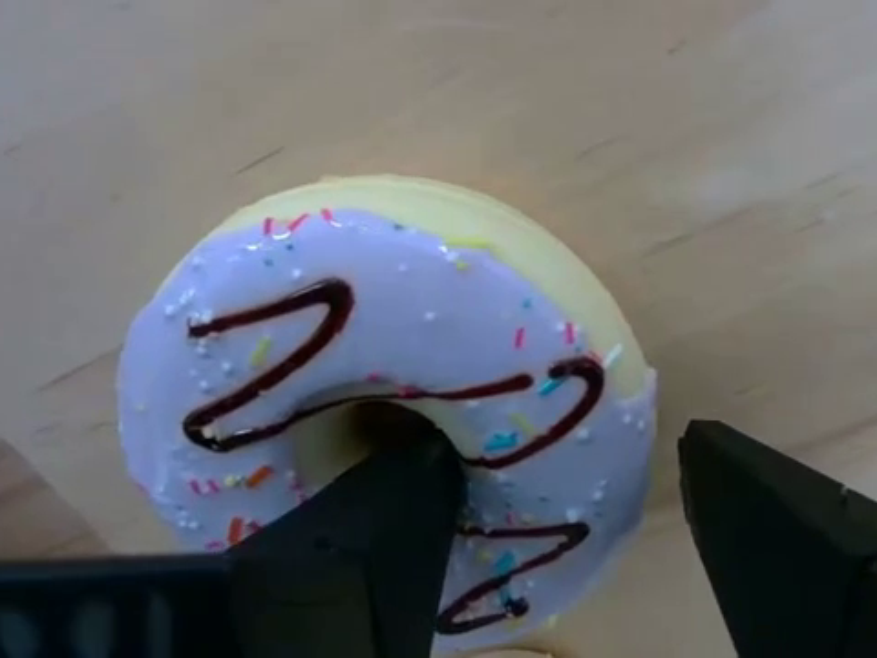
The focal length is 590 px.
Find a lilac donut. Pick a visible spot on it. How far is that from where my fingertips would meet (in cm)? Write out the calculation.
Where the fingertips would meet: pixel (575, 438), depth ≈ 11.0 cm
Lilac donut: pixel (386, 350), depth ≈ 7.6 cm
Forward = object depth - fingertip depth = 7.6 - 11.0 = -3.4 cm
Right of the fingertips ≈ -2.7 cm
Down from the fingertips ≈ -1.7 cm
Distance = √(forward² + right² + down²) = √((-3.4)² + (-2.7)² + (-1.7)²) = 4.7 cm
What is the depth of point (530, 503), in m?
0.09
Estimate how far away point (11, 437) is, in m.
0.12
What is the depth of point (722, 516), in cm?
8.7
